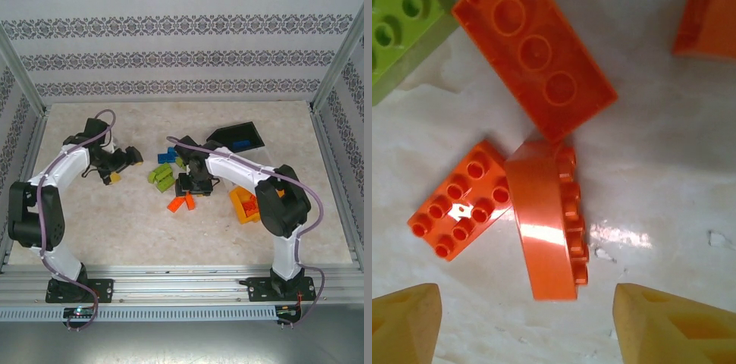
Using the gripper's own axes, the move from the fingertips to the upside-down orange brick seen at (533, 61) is 0.1 in right, 2.6 in up and 2.1 in forward.
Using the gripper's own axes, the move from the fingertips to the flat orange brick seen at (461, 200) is 1.2 in left, 0.1 in up and 2.3 in forward.
